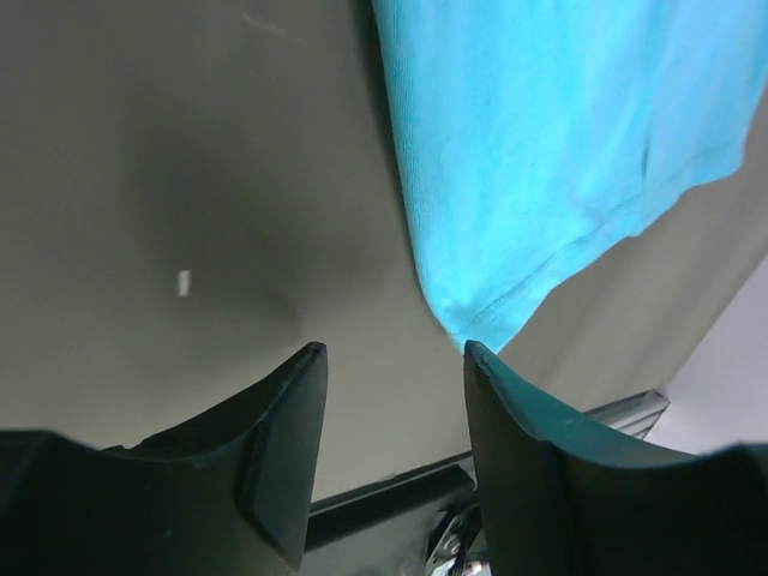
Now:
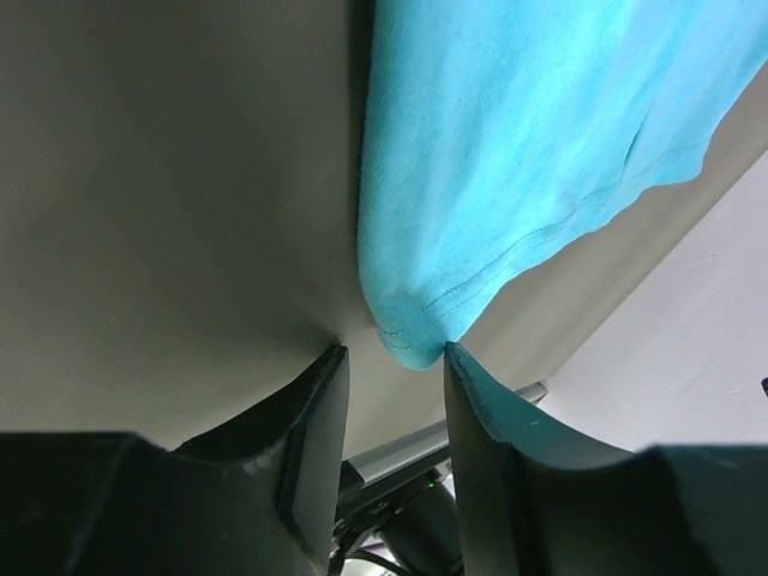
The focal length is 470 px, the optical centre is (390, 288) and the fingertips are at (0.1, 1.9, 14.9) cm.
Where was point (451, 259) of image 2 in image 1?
[494, 275]
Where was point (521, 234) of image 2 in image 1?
[555, 248]
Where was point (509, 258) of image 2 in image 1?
[549, 268]
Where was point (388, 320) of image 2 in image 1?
[449, 326]
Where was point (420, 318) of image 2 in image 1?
[476, 322]
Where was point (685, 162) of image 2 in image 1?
[721, 160]
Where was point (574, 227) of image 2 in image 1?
[609, 235]
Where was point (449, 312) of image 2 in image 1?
[500, 315]
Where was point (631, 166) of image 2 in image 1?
[651, 177]
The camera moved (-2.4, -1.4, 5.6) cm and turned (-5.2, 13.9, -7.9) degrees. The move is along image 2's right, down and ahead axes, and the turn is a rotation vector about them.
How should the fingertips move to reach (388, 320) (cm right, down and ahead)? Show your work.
In image 1: (449, 326)
Lens distortion: small
Corrected for the turn = (449, 326) rotated by (5.2, -13.9, 7.9) degrees = (332, 283)
Disparity in x = 332 - 388 = -56 px
Pixels from centre = 332 - 390 = -58 px
Depth = (focal length * move right - pixels from centre * move ahead) / disparity = (470 * (-2.4) - (-58) * 5.6) / (-56) = (-1128 - (-324.8)) / (-56) = -803.2 / (-56) = 14.3 cm
Right of the camera = (x - centre x) * depth / focal length = (388 - 390) * 14.3 / 470 = -0.1 cm
Down from the camera = (y - centre y) * depth / focal length = (320 - 288) * 14.3 / 470 = 1.0 cm
From the fingertips = (right, down, depth) - fingertips = (-0.1, 1.0, 14.3) - (0.1, 1.9, 14.9) = (-0.2, -0.9, -0.6) cm
Between the fingers? maybe
